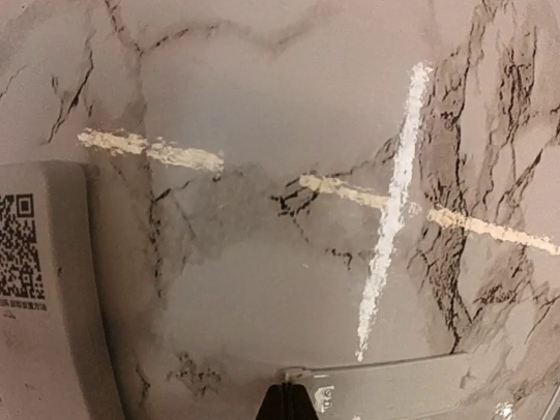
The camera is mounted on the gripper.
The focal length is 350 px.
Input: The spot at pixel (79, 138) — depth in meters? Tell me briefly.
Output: Its depth is about 0.085 meters.
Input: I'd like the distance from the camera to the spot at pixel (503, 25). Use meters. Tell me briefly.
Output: Close to 0.086 meters.
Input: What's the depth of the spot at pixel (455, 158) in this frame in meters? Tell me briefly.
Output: The camera is 0.090 meters from the spot at pixel (455, 158).
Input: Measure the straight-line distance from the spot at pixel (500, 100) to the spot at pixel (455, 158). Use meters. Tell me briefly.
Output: Looks like 0.026 meters.
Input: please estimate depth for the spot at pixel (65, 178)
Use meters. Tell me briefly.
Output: It's 0.074 meters away.
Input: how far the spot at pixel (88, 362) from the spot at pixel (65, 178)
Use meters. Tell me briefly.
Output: My estimate is 0.048 meters.
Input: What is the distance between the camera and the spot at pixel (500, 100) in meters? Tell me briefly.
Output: 0.089 meters or so.
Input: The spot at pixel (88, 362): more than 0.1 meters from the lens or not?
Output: no
